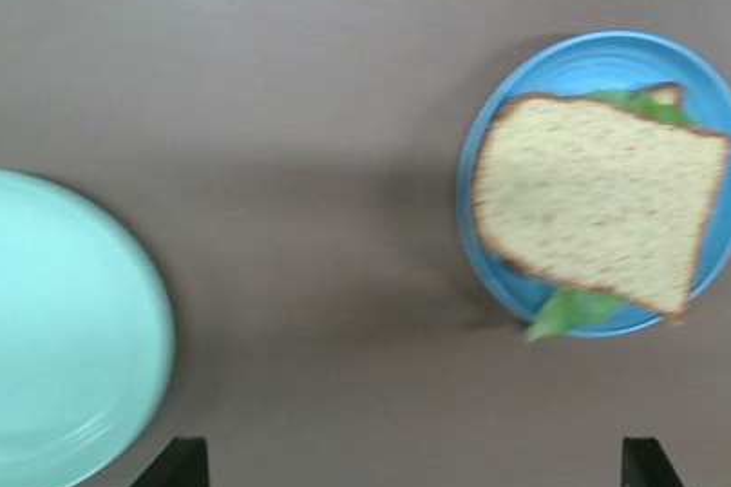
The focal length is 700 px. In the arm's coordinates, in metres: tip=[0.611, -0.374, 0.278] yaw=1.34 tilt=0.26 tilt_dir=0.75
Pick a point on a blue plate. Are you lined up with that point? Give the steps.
Blue plate: at (28, 334)
Where the gripper would land: (345, 187)
Offset right in the picture ≈ -0.189 m
Offset up in the picture ≈ -0.071 m
Picture right, in the arm's axes = (cos(yaw), sin(yaw)) = (cos(1.34), sin(1.34)) = (0.229, 0.973)
Picture up, in the arm's axes = (-sin(yaw), cos(yaw)) = (-0.973, 0.229)
Move = offset right * picture right + offset up * picture up = -0.189 * (0.229, 0.973) + (-0.071) * (-0.973, 0.229) = (0.026, -0.200) m
New position = tip + move = (0.611, -0.374) + (0.026, -0.200) = (0.637, -0.574) m
Length of the move = sqrt(0.026^2 + (-0.200)^2) = 0.202 m
Lined up (within 0.02 m)? 0.202 >= 0.02, so no
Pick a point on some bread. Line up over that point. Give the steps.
Bread: at (594, 196)
Where the gripper would land: (345, 187)
Offset right in the picture ≈ 0.143 m
Offset up in the picture ≈ -0.004 m
Picture right, in the arm's axes = (cos(yaw), sin(yaw)) = (cos(1.34), sin(1.34)) = (0.229, 0.973)
Picture up, in the arm's axes = (-sin(yaw), cos(yaw)) = (-0.973, 0.229)
Move = offset right * picture right + offset up * picture up = 0.143 * (0.229, 0.973) + (-0.004) * (-0.973, 0.229) = (0.037, 0.138) m
New position = tip + move = (0.611, -0.374) + (0.037, 0.138) = (0.648, -0.236) m
Length of the move = sqrt(0.037^2 + 0.138^2) = 0.143 m
Already lined up (within 0.02 m)? 0.143 >= 0.02, so no
